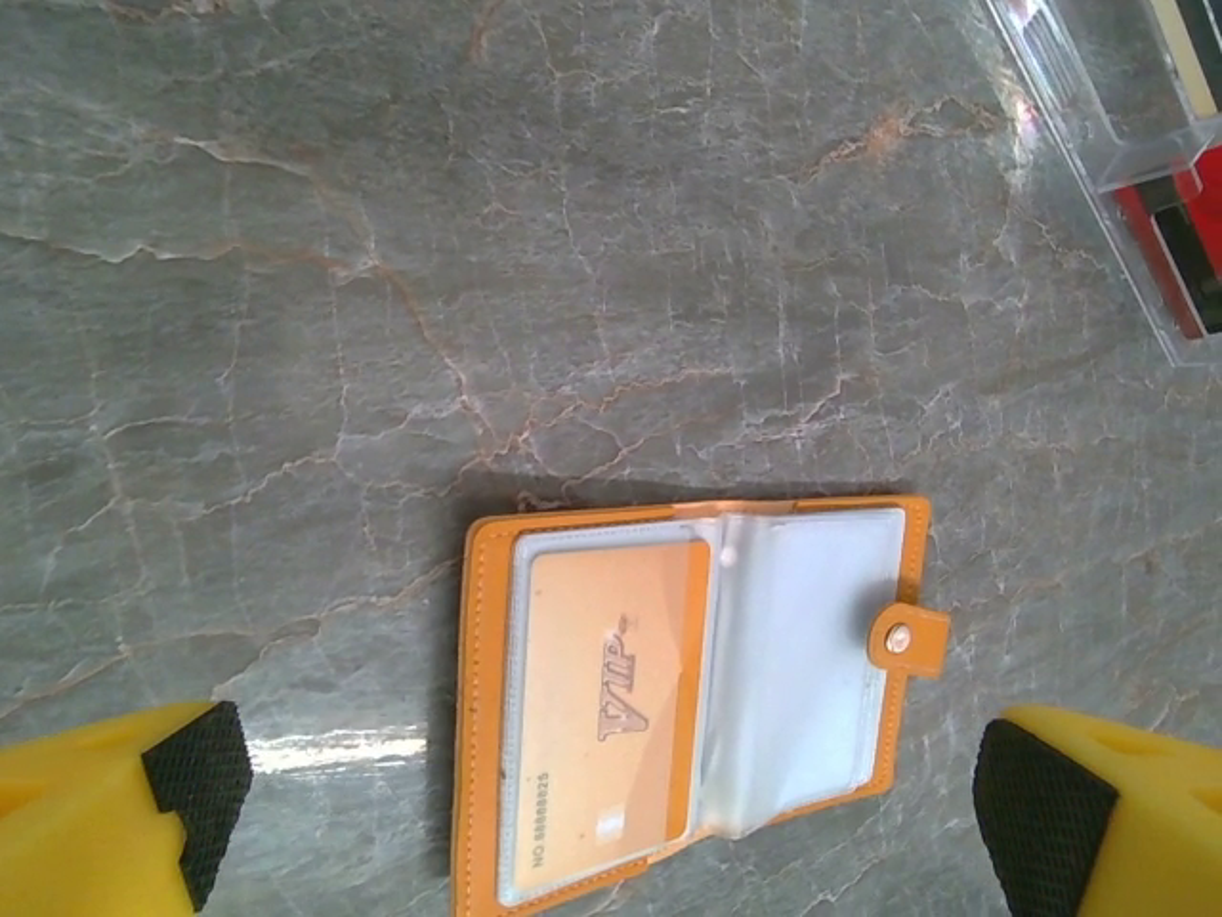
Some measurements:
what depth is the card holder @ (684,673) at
20.4 cm.
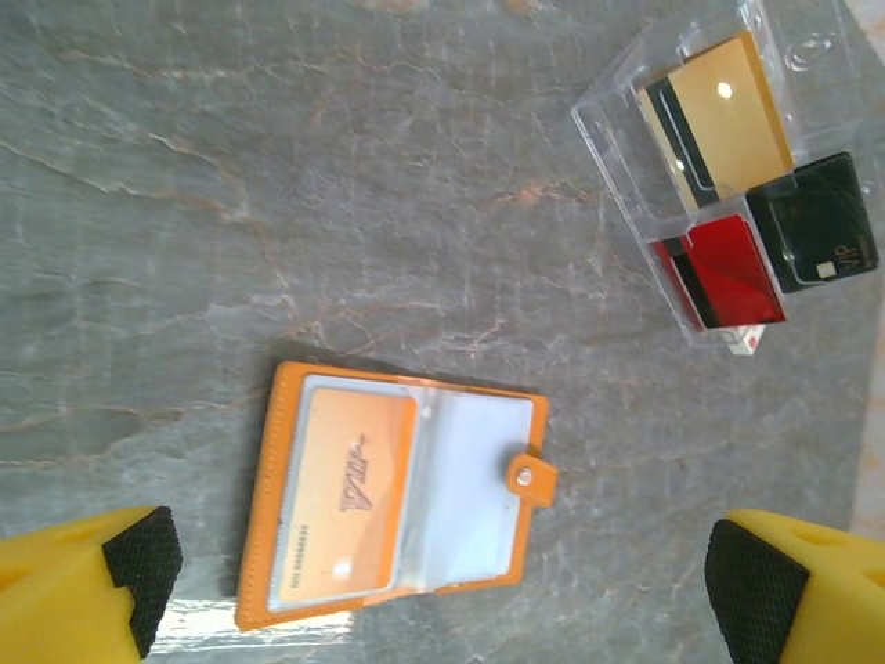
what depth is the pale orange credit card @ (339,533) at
22.8 cm.
